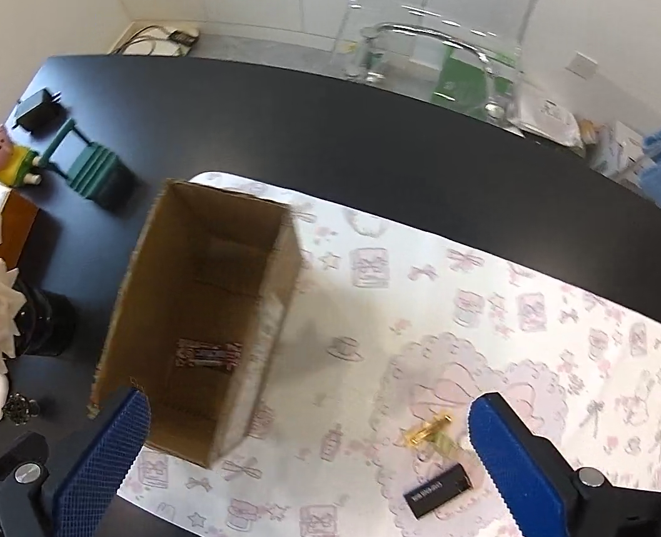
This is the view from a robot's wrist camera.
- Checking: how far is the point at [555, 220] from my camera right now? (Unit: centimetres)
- 39.6 centimetres
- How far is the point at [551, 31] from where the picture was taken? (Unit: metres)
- 0.815 metres
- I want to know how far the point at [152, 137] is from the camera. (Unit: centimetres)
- 42.9 centimetres
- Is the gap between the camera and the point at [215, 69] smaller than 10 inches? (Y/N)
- N
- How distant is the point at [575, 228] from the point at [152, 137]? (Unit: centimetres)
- 53.4 centimetres
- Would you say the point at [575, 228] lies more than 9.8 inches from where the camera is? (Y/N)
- Y
